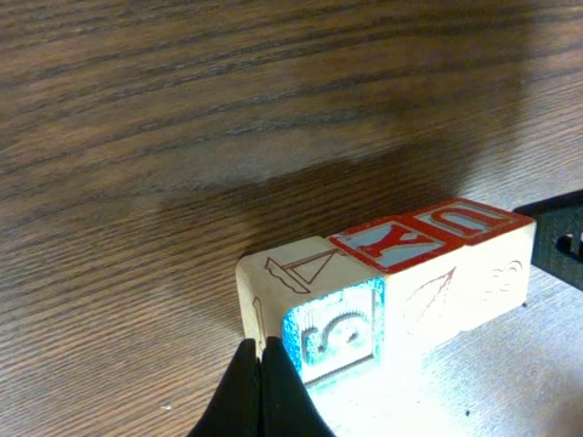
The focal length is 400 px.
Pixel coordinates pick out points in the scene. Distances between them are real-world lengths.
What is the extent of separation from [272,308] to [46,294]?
56 mm

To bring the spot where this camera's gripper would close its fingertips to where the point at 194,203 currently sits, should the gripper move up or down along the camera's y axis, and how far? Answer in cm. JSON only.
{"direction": "up", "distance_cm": 3.8}

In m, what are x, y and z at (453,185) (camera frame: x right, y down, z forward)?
(0.060, -0.012, 0.151)

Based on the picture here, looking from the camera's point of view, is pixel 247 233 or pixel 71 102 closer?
pixel 71 102

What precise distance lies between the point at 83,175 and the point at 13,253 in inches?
0.96

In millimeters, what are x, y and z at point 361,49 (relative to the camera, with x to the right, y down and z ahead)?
(20, -49, 116)

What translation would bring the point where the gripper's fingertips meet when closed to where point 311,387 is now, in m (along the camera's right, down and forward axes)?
(0.013, 0.010, 0.007)

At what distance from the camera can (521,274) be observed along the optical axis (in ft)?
0.434

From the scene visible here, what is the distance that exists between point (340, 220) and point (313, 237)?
1.1cm

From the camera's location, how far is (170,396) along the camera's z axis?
0.119m

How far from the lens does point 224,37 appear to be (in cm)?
9.7

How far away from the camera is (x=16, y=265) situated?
0.088 metres

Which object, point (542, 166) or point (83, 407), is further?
point (542, 166)

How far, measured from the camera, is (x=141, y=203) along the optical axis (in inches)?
3.88

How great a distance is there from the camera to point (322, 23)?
108mm

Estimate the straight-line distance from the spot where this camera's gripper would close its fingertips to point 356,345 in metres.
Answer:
0.027

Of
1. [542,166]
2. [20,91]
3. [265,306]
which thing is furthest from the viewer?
[542,166]

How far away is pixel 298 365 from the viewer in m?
0.099

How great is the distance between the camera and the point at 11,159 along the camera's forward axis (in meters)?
0.082

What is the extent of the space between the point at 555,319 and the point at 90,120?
0.797 ft

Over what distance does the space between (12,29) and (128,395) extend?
0.098 meters

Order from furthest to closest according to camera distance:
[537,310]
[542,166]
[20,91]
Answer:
[537,310] → [542,166] → [20,91]

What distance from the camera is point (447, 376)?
189 millimetres

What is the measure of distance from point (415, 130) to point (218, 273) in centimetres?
8.0

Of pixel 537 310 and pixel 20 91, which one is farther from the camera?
pixel 537 310

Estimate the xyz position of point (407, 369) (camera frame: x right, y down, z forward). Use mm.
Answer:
(50, 65, 173)

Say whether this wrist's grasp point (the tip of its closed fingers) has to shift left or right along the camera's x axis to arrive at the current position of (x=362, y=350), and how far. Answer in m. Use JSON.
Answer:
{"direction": "right", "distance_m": 0.027}
